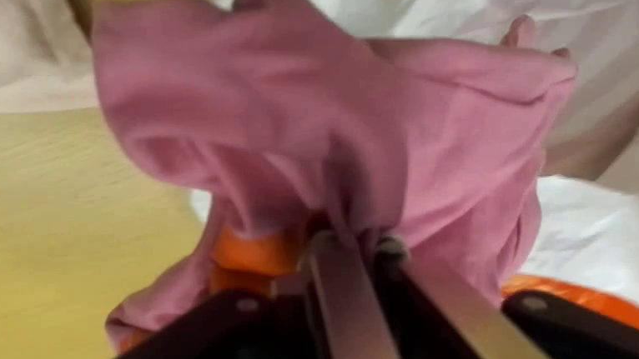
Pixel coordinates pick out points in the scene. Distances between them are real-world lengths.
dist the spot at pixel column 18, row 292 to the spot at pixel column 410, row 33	38.6 cm
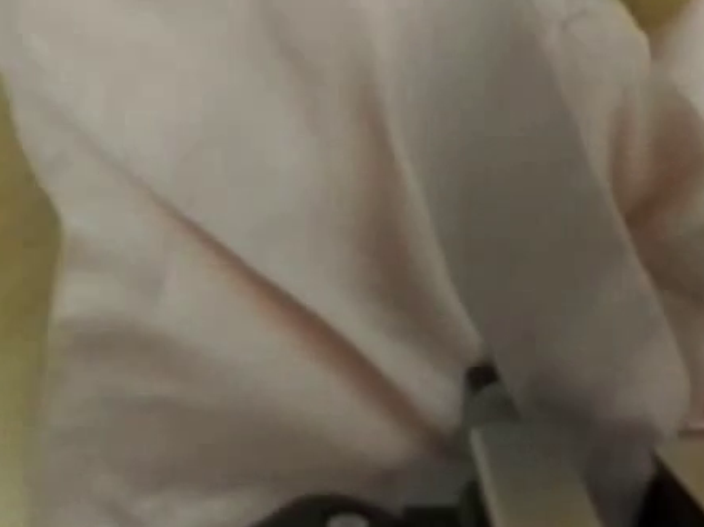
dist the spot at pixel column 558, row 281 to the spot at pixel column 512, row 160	1.7 cm
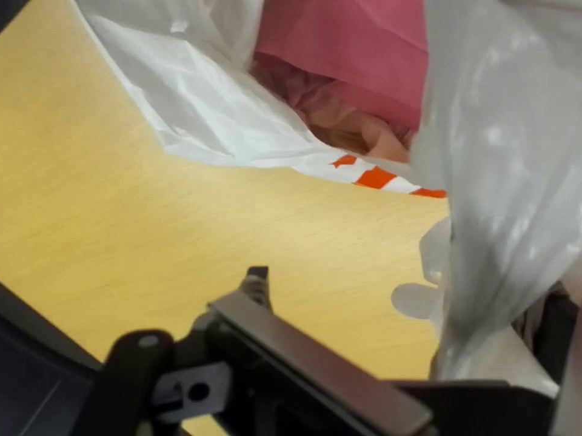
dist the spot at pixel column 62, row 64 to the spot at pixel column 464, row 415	50.1 cm
